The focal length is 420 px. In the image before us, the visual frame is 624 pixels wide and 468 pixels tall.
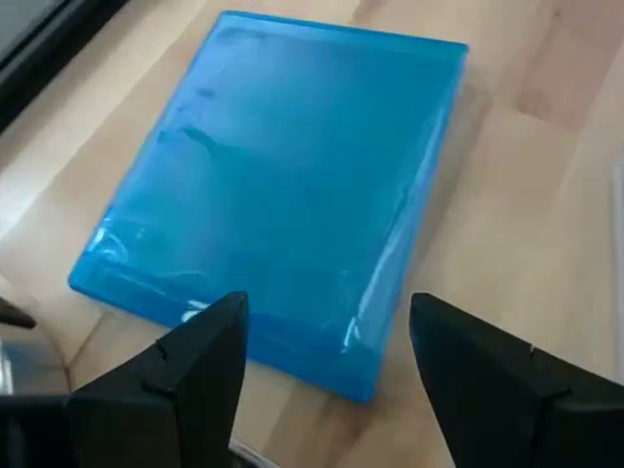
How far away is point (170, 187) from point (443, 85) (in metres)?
0.136

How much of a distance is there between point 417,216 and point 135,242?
12.2 cm

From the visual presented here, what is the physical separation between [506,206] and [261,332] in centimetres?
11.4

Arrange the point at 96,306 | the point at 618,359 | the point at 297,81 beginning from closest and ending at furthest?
the point at 618,359
the point at 96,306
the point at 297,81

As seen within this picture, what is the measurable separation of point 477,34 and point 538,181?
89 millimetres

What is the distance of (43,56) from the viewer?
0.235 m

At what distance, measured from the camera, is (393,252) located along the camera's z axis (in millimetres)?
167

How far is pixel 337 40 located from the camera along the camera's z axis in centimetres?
21.7

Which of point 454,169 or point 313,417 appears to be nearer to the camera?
point 313,417

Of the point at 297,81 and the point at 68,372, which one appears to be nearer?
the point at 68,372

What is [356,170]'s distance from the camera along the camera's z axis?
18.7 cm

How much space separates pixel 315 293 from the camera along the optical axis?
0.544ft

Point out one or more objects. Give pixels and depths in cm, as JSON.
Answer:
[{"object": "back blue case", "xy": [278, 195], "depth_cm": 18.5}]

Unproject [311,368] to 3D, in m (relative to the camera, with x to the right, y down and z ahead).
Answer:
(0.000, 0.049, 0.153)

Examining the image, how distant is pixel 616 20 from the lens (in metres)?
0.214

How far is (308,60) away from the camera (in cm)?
21.3

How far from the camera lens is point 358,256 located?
6.69 inches

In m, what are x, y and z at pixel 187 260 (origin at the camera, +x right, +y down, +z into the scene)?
(-0.052, 0.011, 0.175)
